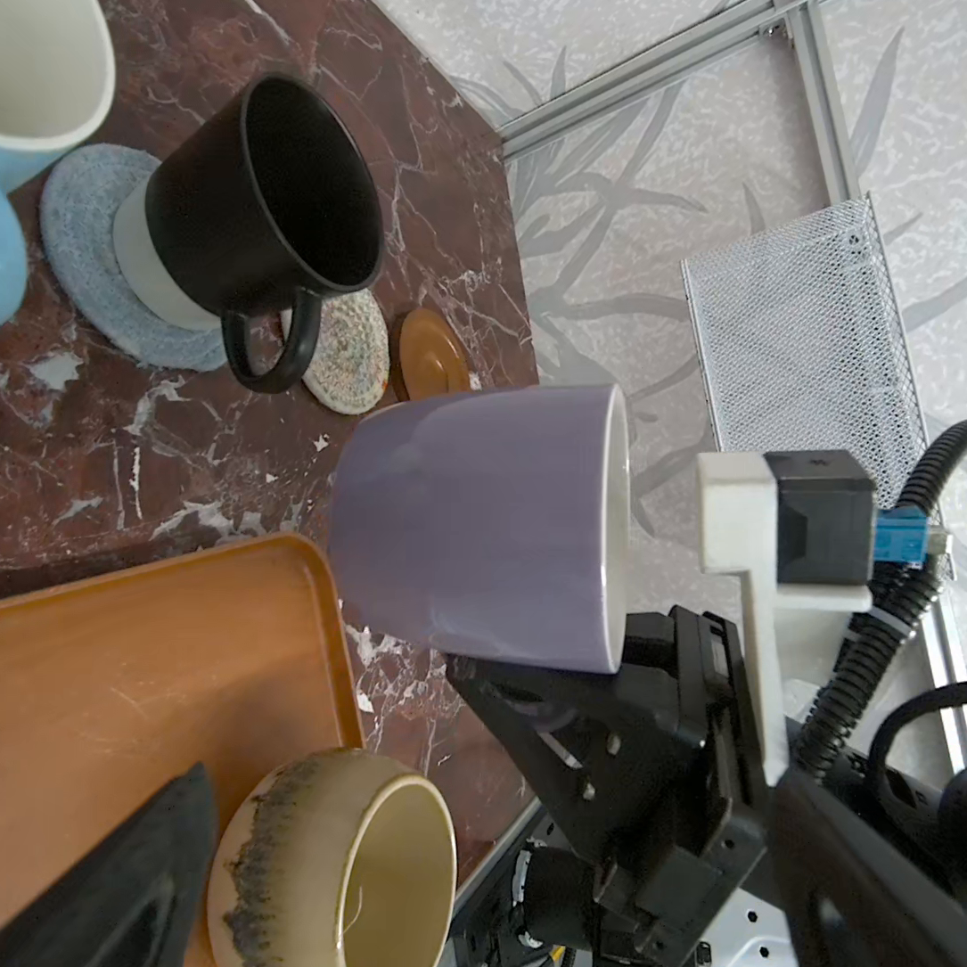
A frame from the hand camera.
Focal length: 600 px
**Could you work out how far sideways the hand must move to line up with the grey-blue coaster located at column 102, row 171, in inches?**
left: 7.2 inches

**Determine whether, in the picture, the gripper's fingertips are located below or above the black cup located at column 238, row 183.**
below

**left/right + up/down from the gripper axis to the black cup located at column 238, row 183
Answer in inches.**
left: 3.7 inches, up: 2.9 inches

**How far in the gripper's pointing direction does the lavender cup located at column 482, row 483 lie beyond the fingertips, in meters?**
0.094 meters

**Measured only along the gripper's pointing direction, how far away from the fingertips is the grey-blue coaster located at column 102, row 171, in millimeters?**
260 millimeters

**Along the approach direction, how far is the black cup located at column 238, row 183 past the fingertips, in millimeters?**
198 millimeters

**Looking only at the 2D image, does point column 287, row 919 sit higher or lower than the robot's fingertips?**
lower

